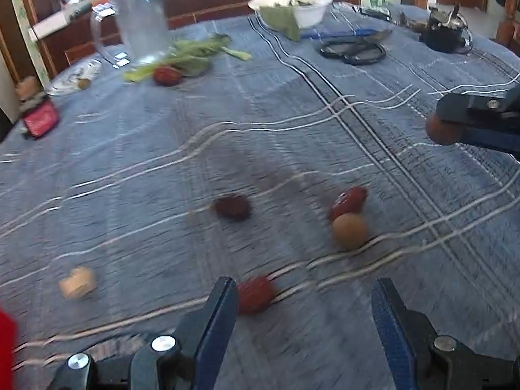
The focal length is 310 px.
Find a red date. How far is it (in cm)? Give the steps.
Location: (254, 295)
Opposite edges: (256, 276), (258, 313)
Span in pixels = sqrt((258 - 256)**2 + (313 - 276)**2) = 37 px
Physical span ~ 2.0 cm
Depth = focal length * physical span / span in pixels = 310 * 2.0 / 37 = 16.8 cm
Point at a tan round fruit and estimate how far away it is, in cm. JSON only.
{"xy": [349, 231], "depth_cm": 18.1}
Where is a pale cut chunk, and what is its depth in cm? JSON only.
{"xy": [77, 282], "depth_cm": 16.2}
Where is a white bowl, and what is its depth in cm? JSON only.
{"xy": [293, 6], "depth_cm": 42.5}
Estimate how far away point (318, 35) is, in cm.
43.7
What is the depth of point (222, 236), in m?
0.201
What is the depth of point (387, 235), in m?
0.195
